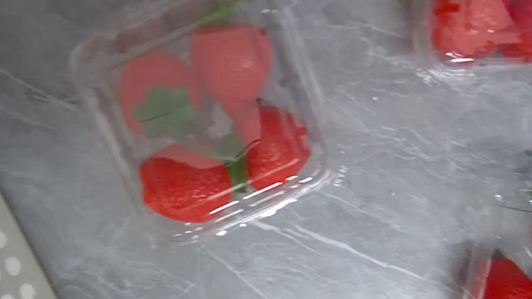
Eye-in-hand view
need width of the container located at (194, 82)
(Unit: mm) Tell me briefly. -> Just about 118 mm.
